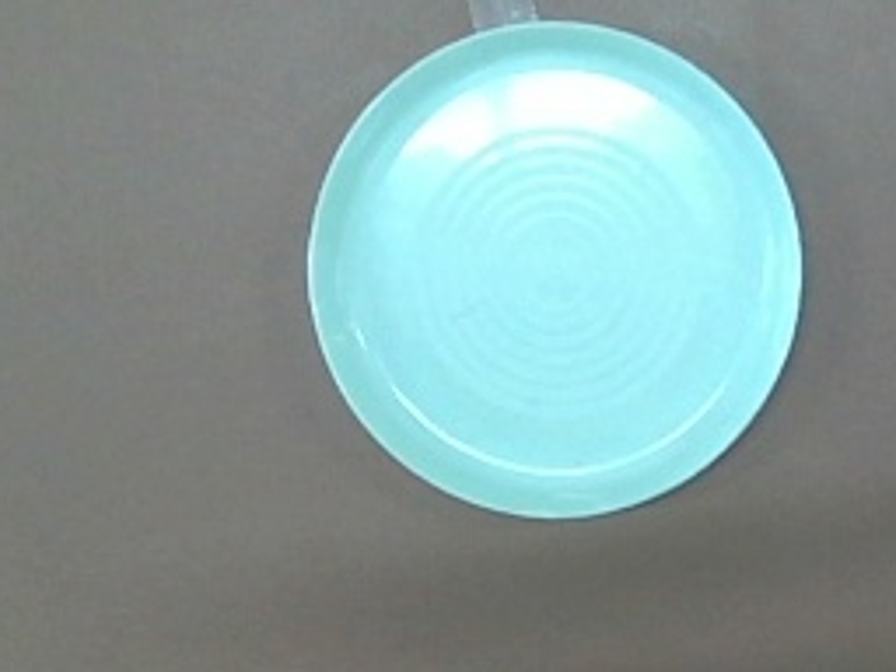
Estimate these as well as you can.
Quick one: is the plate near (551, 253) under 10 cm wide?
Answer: No.
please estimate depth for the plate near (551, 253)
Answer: 51.5 cm from the camera.
